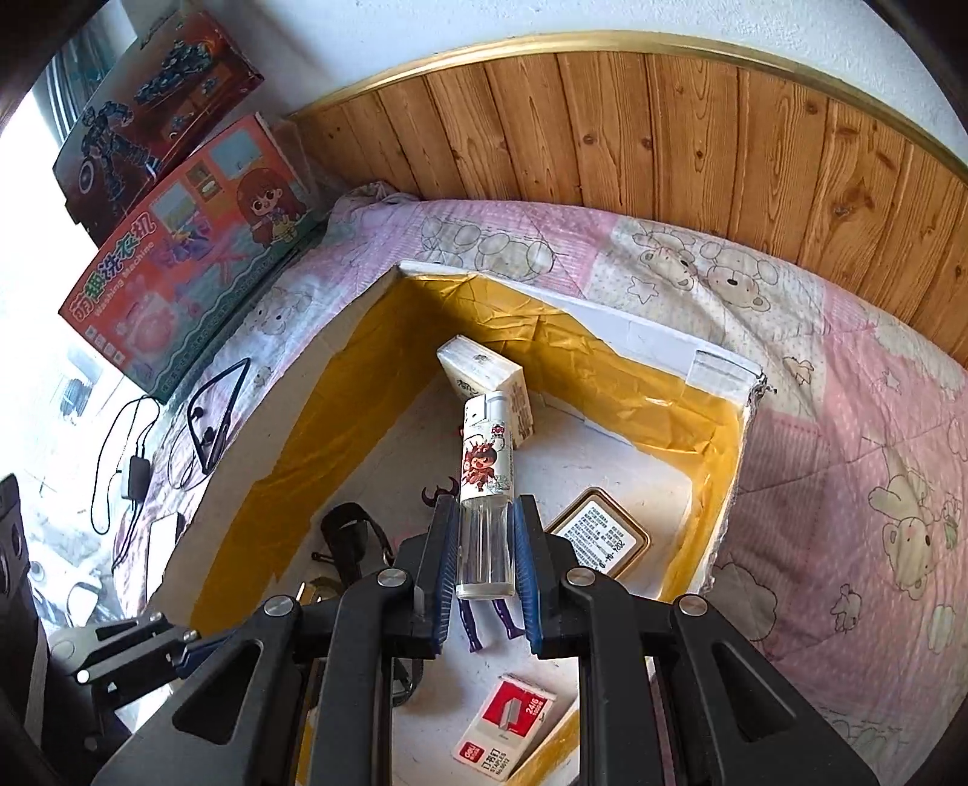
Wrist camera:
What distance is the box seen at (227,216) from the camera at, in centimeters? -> It's about 46.6 cm away.
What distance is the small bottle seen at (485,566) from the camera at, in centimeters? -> It's about 11.1 cm away.
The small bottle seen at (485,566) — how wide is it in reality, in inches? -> Roughly 0.7 in.
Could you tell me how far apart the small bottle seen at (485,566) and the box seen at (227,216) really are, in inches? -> It's about 27.0 in.
